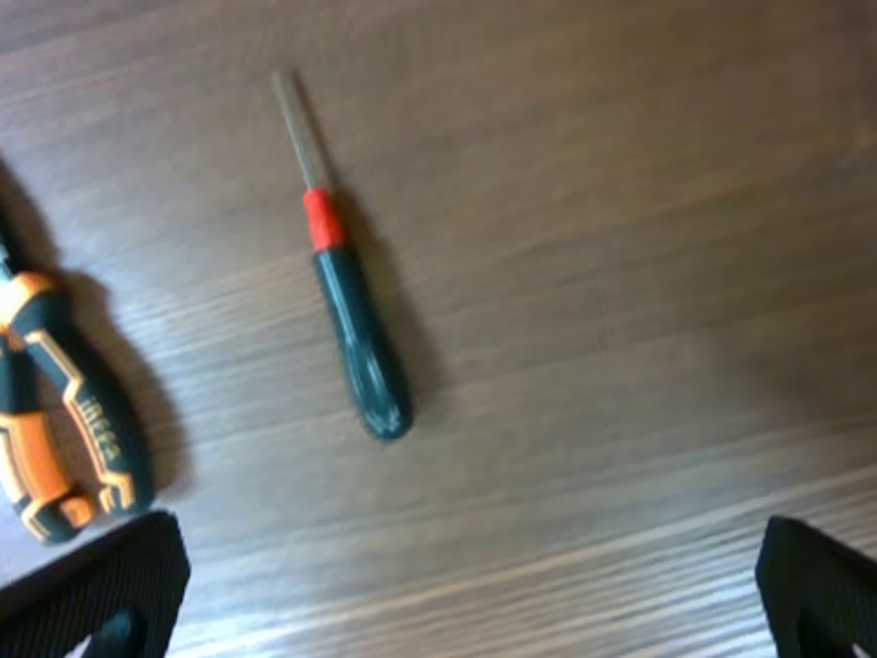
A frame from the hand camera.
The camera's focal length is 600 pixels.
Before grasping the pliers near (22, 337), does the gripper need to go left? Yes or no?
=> Yes.
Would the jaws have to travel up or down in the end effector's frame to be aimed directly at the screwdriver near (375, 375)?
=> Down.
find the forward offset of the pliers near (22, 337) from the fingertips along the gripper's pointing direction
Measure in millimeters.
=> 131 mm.
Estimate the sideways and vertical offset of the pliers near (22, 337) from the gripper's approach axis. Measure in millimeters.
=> Left 175 mm / down 27 mm.
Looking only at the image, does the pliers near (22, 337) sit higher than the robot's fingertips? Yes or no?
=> Yes.
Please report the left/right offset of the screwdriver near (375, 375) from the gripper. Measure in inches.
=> Left 1.5 in.
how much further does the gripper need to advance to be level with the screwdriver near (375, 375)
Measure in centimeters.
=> 12.0 cm.
